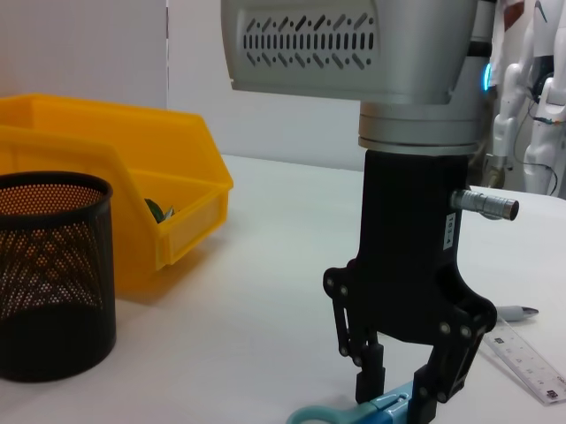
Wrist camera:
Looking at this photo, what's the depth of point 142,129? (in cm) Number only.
49.9
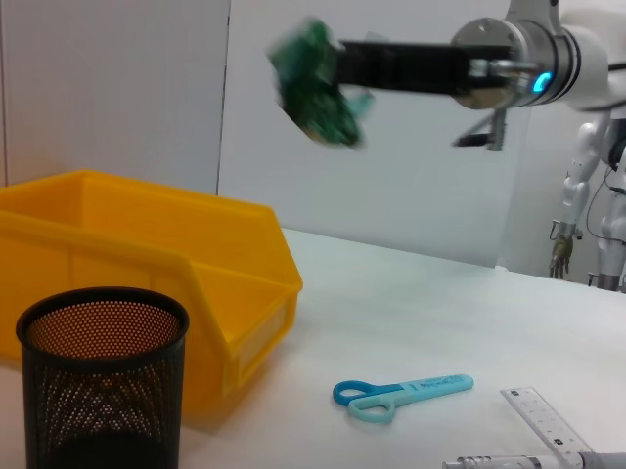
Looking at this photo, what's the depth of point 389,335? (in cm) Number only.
55.7
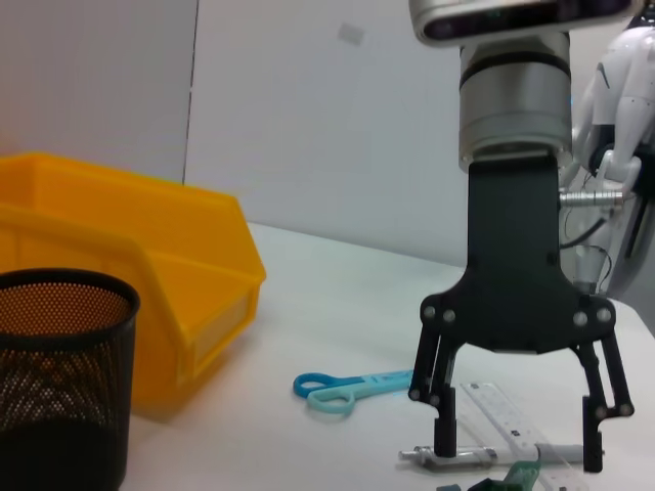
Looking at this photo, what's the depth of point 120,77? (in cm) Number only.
64.5
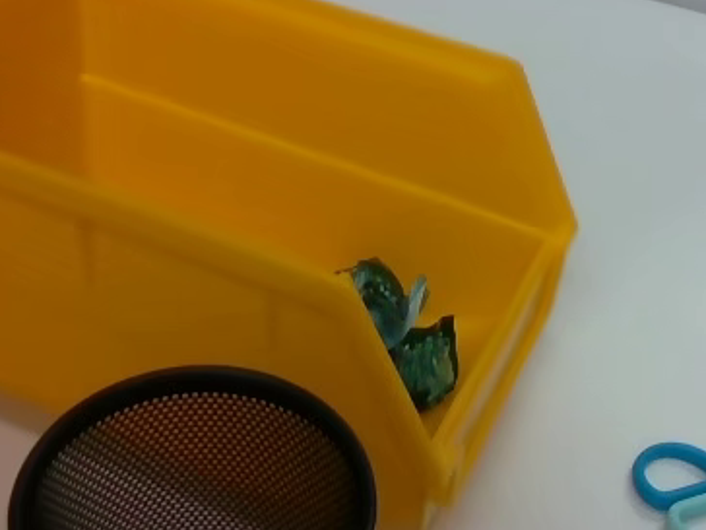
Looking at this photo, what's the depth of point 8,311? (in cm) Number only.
39.4
